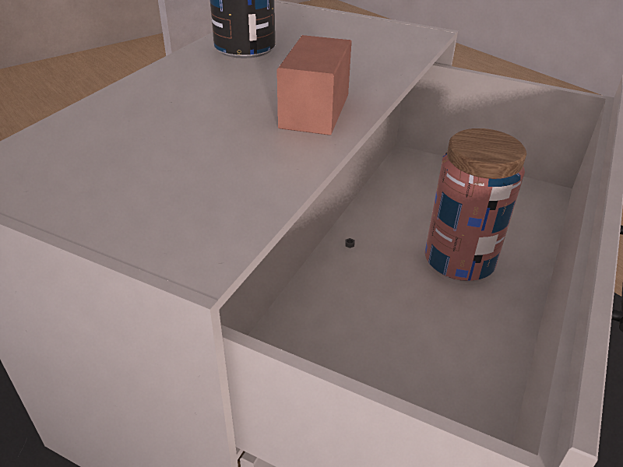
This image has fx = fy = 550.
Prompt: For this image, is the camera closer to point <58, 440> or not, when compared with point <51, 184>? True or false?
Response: false

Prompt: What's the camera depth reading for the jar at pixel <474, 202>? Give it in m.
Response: 0.485 meters

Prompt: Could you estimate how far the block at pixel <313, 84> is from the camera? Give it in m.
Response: 0.429 meters

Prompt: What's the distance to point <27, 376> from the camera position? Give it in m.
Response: 0.489 meters

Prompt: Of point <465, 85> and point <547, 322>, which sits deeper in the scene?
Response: point <465, 85>

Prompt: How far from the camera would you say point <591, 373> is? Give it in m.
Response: 0.282 meters

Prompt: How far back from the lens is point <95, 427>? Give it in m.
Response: 0.484 meters

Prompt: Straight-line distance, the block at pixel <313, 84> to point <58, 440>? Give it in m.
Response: 0.426 meters

